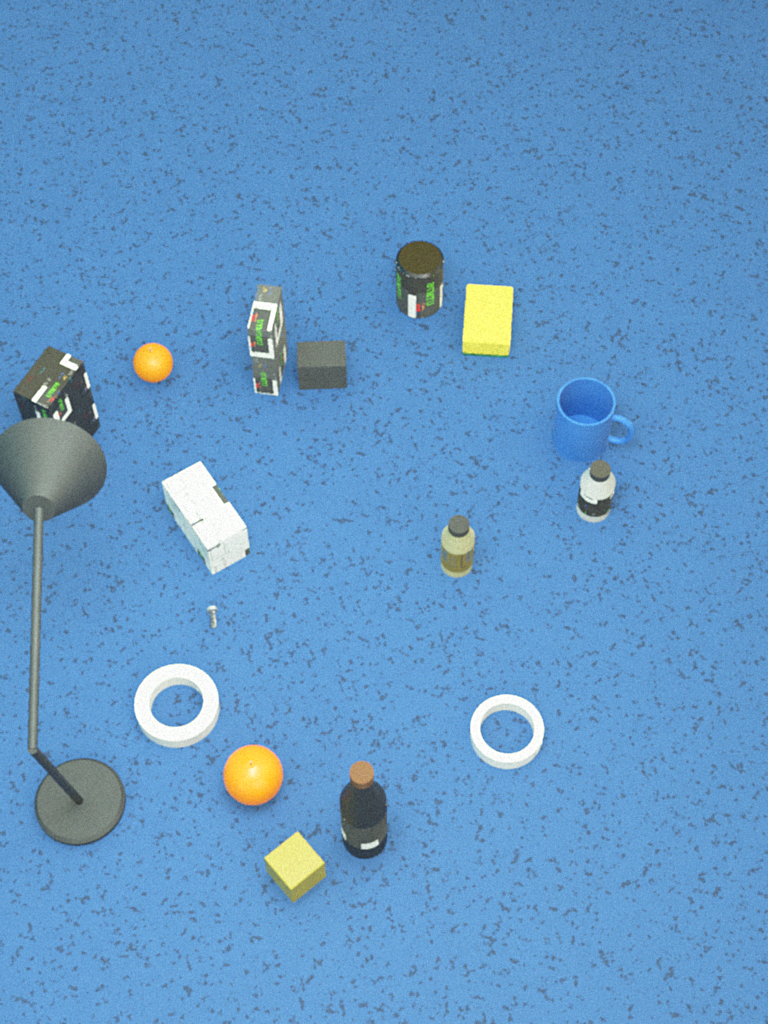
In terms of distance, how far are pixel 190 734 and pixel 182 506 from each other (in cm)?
33.5

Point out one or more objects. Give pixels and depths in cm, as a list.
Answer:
- mug (586, 420): 264.7 cm
- sponge (487, 321): 270.1 cm

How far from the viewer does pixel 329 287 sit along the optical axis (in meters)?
2.785

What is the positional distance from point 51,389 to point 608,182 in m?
1.016

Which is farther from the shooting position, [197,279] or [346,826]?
[197,279]

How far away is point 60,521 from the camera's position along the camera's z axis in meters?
2.568

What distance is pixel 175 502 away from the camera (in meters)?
2.494

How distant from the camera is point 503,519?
2564 millimetres

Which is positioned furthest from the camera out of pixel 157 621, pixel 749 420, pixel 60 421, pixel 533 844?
pixel 749 420

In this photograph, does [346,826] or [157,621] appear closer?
[346,826]

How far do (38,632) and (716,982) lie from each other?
0.965 m

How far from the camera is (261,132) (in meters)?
2.954

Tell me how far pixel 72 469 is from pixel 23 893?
0.586 m

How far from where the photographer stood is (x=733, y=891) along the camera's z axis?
2275 millimetres

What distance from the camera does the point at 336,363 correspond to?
2.634 meters

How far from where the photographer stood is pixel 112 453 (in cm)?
262.8

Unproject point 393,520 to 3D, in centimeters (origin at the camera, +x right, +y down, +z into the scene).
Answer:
(1.4, 1.3, 256.4)

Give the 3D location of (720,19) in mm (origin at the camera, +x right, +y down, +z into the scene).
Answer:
(598, -876, 3082)
